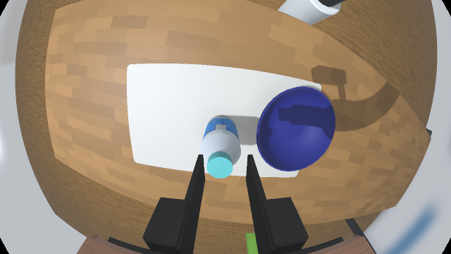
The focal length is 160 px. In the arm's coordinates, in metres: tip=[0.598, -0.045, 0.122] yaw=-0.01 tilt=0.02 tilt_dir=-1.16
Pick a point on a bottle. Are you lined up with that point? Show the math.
Bottle: at (220, 146)
Where the gripper would land: (224, 110)
Gap right in the image ≈ -0.005 m
Gap up in the image ≈ -0.019 m
Image right, in the arm's axes = (cos(yaw), sin(yaw)) = (cos(-0.01), sin(-0.01)) = (1.000, -0.010)
Image up, in the arm's axes = (-sin(yaw), cos(yaw)) = (0.010, 1.000)
Move = gap right · image right + gap up · image up = -0.005 · (1.000, -0.010) + (-0.019) · (0.010, 1.000) = (-0.005, -0.019) m
New position = tip + move = (0.598, -0.045) + (-0.005, -0.019) = (0.593, -0.064) m
Distance to move = √((-0.005)² + (-0.019)²) = 0.01965 m
Lined up (within 0.02 m)? 0.01965 < 0.02, so yes
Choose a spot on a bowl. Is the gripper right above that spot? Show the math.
Bowl: at (295, 128)
Where the gripper would land: (224, 110)
Gap right in the image ≈ 0.141 m
Gap up in the image ≈ -0.034 m
Image right, in the arm's axes = (cos(yaw), sin(yaw)) = (cos(-0.01), sin(-0.01)) = (1.000, -0.010)
Image up, in the arm's axes = (-sin(yaw), cos(yaw)) = (0.010, 1.000)
Move = gap right · image right + gap up · image up = 0.141 · (1.000, -0.010) + (-0.034) · (0.010, 1.000) = (0.141, -0.035) m
New position = tip + move = (0.598, -0.045) + (0.141, -0.035) = (0.739, -0.080) m
Distance to move = √(0.141² + (-0.035)²) = 0.145 m
Lined up (within 0.02 m)? 0.145 ≥ 0.02, so no
